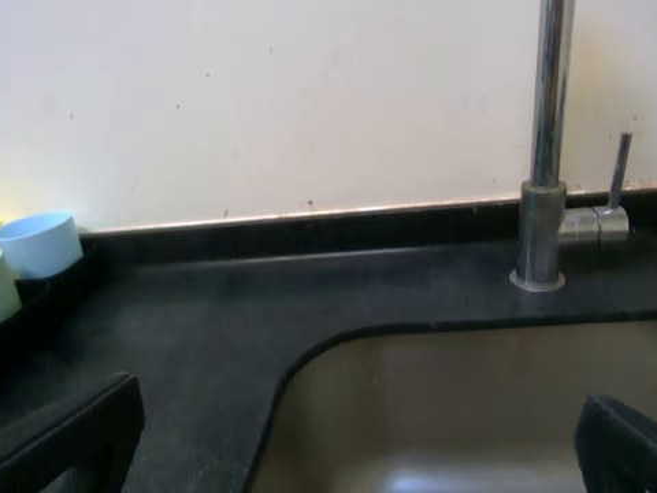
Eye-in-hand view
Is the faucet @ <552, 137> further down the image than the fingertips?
No.
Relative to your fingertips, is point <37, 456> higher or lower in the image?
Point <37, 456> is lower in the image.
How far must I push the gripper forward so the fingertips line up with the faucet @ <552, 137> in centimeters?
About 30.1 centimetres.
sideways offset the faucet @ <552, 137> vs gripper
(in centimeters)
Just about 15.4 centimetres to the right.
